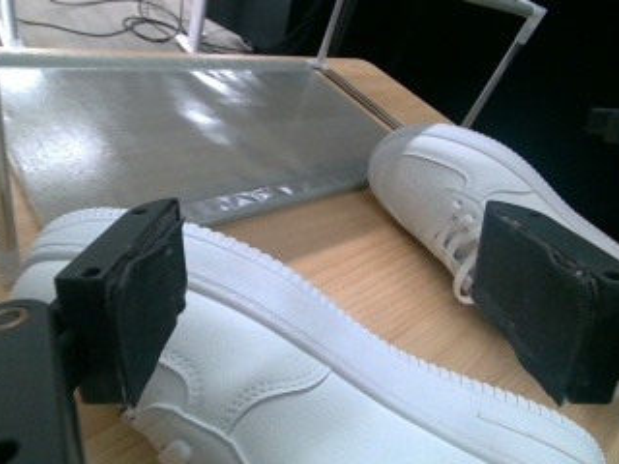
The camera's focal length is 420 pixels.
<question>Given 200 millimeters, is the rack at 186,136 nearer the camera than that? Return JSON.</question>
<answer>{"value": false}</answer>
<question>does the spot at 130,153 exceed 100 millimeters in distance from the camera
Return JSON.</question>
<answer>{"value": true}</answer>
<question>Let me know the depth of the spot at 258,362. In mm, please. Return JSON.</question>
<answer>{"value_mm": 165}</answer>
